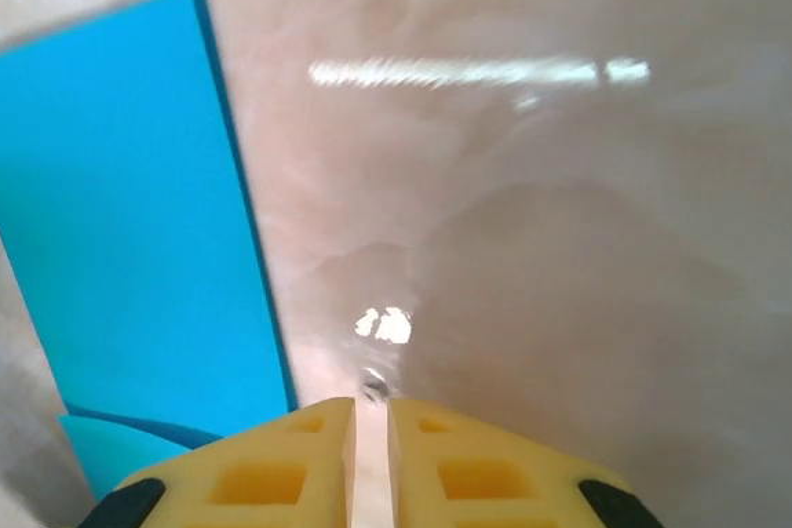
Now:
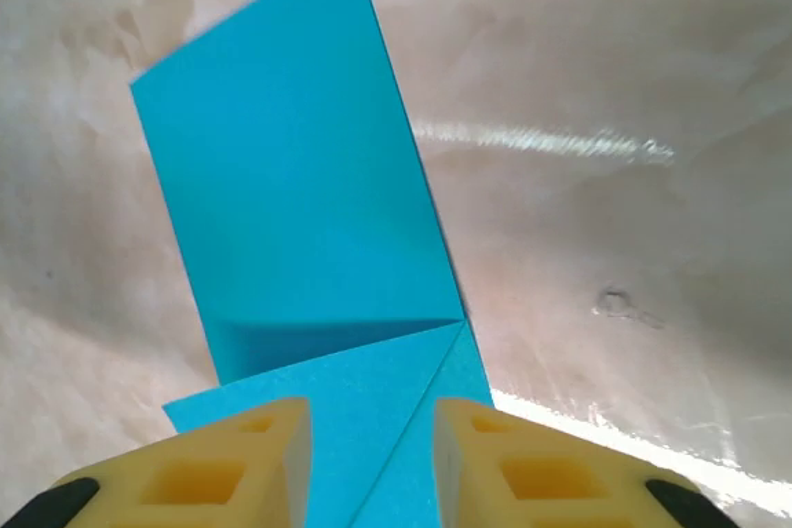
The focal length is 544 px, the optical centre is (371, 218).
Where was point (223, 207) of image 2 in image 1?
[31, 271]
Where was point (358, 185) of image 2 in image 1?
[132, 255]
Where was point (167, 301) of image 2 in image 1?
[11, 361]
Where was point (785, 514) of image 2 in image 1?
out of view
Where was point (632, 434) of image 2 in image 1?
hidden
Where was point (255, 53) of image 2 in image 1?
[15, 109]
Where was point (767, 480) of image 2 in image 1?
out of view
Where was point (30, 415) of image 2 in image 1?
out of view
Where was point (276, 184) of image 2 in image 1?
[66, 250]
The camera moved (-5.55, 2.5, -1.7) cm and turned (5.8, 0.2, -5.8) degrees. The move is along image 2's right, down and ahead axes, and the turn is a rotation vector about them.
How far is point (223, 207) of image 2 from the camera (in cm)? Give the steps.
In image 1: (31, 271)
Lens distortion: small
Corrected for the turn = (31, 271) rotated by (-5.8, -0.2, 5.8) degrees = (18, 292)
Disparity in x = 18 − 223 = -205 px
Pixels from centre = 18 − 371 = -353 px
Depth = (focal length × move right − pixels from centre × move ahead) / disparity = (544 × (-5.55) − (-353) × (-1.7)) / (-205) = (-3019.2 − 600.1) / (-205) = -3619.3 / (-205) = 17.7 cm
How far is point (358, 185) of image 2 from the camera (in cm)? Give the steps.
In image 1: (132, 255)
Lens distortion: small
Corrected for the turn = (132, 255) rotated by (-5.8, -0.2, 5.8) degrees = (122, 286)
Disparity in x = 122 − 358 = -236 px
Pixels from centre = 122 − 371 = -249 px
Depth = (focal length × move right − pixels from centre × move ahead) / disparity = (544 × (-5.55) − (-249) × (-1.7)) / (-236) = (-3019.2 − 423.3) / (-236) = -3442.5 / (-236) = 14.6 cm
